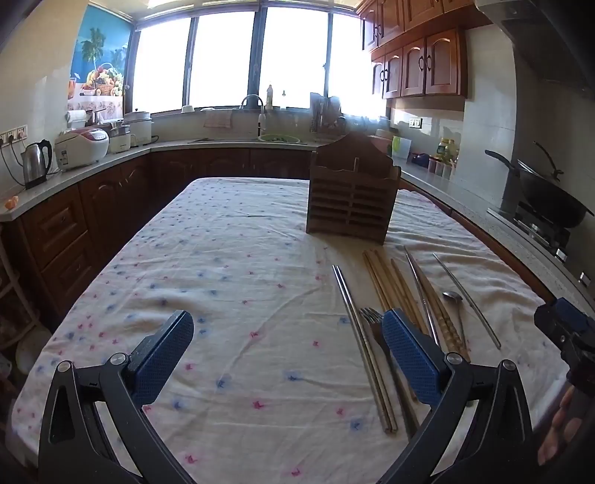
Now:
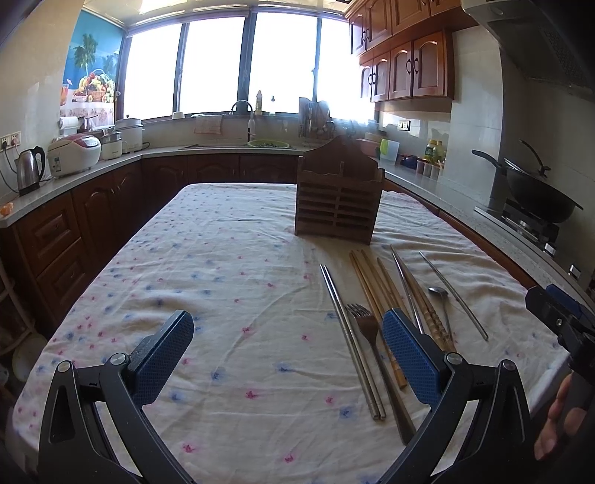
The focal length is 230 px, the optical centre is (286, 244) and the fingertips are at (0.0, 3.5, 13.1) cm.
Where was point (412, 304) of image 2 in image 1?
[427, 309]
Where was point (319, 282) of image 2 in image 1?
[332, 283]
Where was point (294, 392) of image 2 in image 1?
[303, 402]
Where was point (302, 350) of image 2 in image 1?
[312, 358]
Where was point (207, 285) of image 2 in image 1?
[214, 284]
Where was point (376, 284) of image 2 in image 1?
[390, 287]
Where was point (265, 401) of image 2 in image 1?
[272, 412]
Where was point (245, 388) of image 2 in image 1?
[252, 397]
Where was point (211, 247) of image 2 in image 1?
[219, 244]
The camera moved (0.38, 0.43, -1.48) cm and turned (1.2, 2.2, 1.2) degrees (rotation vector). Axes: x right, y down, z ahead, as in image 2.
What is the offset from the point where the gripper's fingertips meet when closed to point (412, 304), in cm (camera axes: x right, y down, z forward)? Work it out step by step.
Same point in image 1: (427, 309)
Lens distortion: too large to triangulate
Estimated depth ≈ 25.7 cm
Right of the camera ≈ 16.3 cm
Down from the camera ≈ 7.7 cm
From the fingertips = (right, down, depth) - fingertips = (16.3, 7.7, 25.7) - (0.0, 3.5, 13.1) = (16.3, 4.2, 12.6) cm
If I closed now, would that point be between the fingertips? no
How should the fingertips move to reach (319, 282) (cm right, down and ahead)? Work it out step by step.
Same point in image 1: (332, 283)
Lens distortion: small
With the camera's turn undone = (332, 283) rotated by (-1.2, -2.2, -1.2) degrees = (324, 287)
Parallax in x = 324 - 319 = 5 px, too small to triangulate
Estimated depth ≈ 29.4 cm
Right of the camera = (x - centre x) · depth / focal length = (319 - 286) · 29.4 / 230 = 4.2 cm
Down from the camera = (y - centre y) · depth / focal length = (282 - 244) · 29.4 / 230 = 4.9 cm
From the fingertips = (right, down, depth) - fingertips = (4.2, 4.9, 29.4) - (0.0, 3.5, 13.1) = (4.2, 1.4, 16.3) cm
If I closed now, would that point be between the fingertips? no
